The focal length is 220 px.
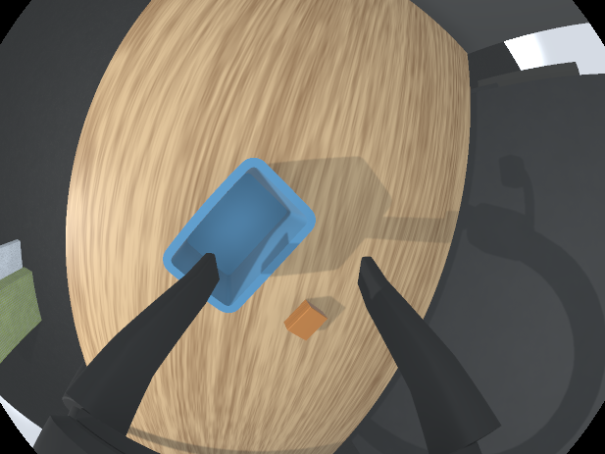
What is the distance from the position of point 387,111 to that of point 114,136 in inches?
12.85

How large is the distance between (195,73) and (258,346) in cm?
32.6

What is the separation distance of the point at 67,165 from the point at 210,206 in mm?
1387

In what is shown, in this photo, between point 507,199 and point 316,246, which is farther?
point 507,199

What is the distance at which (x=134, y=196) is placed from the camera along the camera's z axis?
17.3 cm

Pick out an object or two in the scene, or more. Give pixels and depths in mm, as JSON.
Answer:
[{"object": "block", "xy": [305, 320], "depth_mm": 236}, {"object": "bin", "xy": [242, 232], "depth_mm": 213}]

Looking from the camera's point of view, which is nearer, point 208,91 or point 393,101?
point 208,91

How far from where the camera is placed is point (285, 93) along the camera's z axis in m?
0.203

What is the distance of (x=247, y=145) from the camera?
20.2cm

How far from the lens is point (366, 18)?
208 millimetres

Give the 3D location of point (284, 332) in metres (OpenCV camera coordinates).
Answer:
(-0.022, 0.134, 0.253)

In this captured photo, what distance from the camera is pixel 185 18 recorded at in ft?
0.472

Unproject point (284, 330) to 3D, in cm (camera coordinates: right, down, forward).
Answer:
(-2.2, 13.0, 25.2)

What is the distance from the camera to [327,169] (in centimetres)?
23.2

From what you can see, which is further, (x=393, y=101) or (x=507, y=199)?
(x=507, y=199)

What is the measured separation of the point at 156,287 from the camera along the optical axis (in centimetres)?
19.5

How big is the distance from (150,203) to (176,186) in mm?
34

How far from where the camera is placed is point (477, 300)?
364 mm
